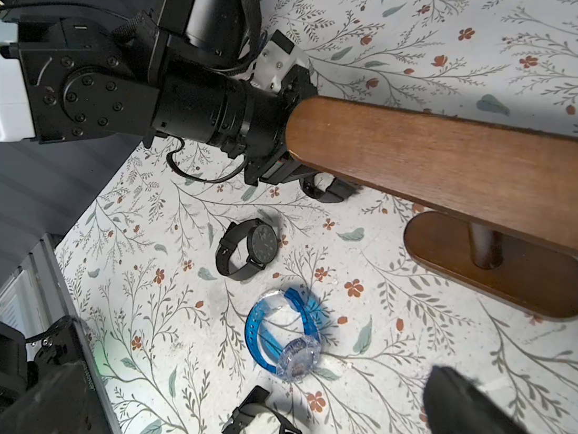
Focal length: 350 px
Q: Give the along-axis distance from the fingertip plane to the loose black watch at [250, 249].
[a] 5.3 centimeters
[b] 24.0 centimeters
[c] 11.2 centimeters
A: b
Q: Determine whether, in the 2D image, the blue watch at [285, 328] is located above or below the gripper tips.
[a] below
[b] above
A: b
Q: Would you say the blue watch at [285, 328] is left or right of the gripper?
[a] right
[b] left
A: a
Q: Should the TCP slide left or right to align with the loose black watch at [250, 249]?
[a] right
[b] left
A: b
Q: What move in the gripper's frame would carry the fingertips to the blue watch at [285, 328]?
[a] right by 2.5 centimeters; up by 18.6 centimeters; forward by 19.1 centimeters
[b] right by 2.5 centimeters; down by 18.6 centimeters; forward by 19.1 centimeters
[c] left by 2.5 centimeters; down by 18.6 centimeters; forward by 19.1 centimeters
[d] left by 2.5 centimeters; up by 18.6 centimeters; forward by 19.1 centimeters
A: b
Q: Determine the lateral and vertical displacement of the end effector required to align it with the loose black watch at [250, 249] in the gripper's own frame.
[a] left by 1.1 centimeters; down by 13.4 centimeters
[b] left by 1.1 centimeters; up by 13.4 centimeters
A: a
